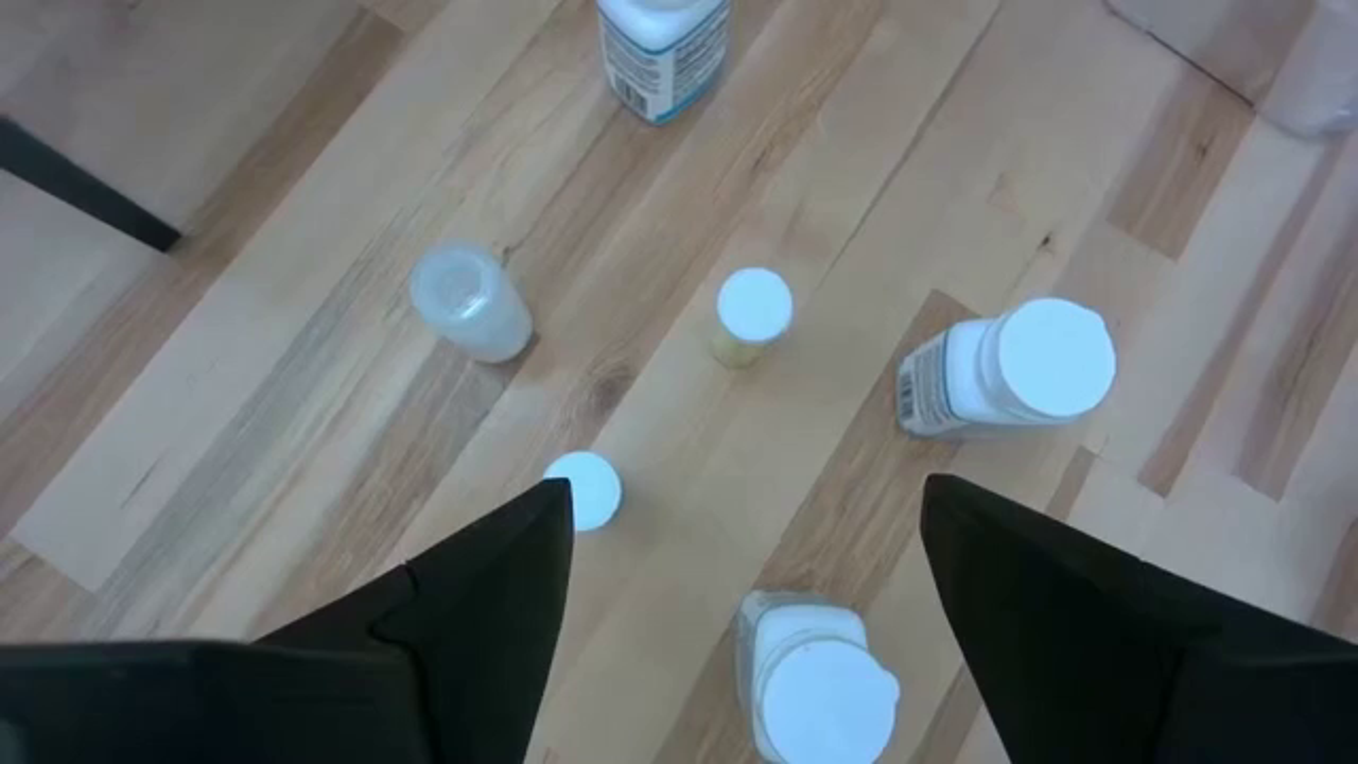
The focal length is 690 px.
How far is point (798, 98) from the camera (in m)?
0.321
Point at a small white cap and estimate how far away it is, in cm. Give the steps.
Position in the image: (597, 484)
Edges: (568, 454), (607, 520)
Size in the image = √((607 − 568)² + (520 − 454)²) = 77 px
Real size ≈ 2.5 cm
Depth = focal length × real size ÷ size in the image = 690 × 2.5 ÷ 77 = 22.4 cm
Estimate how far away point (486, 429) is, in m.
0.289
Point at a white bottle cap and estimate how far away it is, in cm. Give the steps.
Position in the image: (832, 692)
Edges: (762, 701), (896, 701)
Size in the image = 896 − 762 = 134 px
Real size ≈ 3.9 cm
Depth = focal length × real size ÷ size in the image = 690 × 3.9 ÷ 134 = 20.1 cm
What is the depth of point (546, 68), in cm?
31.7
